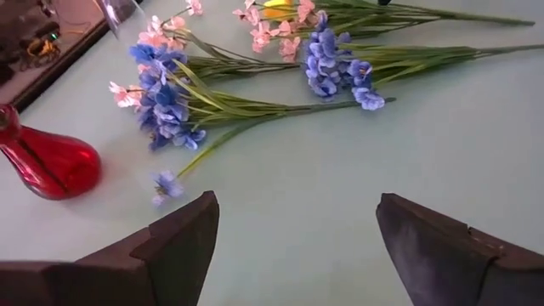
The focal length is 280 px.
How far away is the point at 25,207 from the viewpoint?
0.981ft

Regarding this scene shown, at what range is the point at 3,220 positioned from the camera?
11.58 inches

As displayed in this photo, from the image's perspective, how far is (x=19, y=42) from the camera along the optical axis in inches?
93.42

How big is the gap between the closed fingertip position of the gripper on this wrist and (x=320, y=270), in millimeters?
132

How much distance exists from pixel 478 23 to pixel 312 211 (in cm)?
32.0

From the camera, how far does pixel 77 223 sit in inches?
10.91

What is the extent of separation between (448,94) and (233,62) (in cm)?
25.0

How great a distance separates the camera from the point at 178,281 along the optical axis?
72 mm

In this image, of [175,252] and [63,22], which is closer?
[175,252]

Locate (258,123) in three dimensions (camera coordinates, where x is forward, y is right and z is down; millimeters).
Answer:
(309, -17, -36)

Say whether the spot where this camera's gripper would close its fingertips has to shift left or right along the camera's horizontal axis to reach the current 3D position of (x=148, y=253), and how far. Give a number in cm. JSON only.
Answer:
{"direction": "left", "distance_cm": 3.8}

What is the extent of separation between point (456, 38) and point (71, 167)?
0.455 metres

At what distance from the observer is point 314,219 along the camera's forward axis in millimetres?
240

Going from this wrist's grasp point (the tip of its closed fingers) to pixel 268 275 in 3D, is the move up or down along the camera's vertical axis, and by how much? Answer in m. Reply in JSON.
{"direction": "down", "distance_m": 0.078}

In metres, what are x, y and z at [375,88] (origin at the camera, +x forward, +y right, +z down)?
(0.302, 0.111, -0.073)

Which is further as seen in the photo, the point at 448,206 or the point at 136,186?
the point at 136,186

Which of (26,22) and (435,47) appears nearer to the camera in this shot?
(435,47)

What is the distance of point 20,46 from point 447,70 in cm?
323.9

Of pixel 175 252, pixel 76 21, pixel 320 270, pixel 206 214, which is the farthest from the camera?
pixel 76 21

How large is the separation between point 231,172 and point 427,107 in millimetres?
212

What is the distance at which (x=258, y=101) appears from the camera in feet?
1.010

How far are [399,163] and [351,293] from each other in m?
0.123

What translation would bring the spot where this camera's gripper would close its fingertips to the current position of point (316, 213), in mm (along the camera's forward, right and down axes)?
(133, 27, 32)

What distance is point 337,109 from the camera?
0.301m

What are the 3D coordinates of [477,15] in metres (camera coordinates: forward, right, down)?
(0.337, 0.251, -0.173)

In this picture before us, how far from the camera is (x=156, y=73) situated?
27.4 cm

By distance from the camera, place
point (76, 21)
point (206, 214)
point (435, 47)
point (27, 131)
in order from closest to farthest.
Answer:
1. point (206, 214)
2. point (27, 131)
3. point (435, 47)
4. point (76, 21)
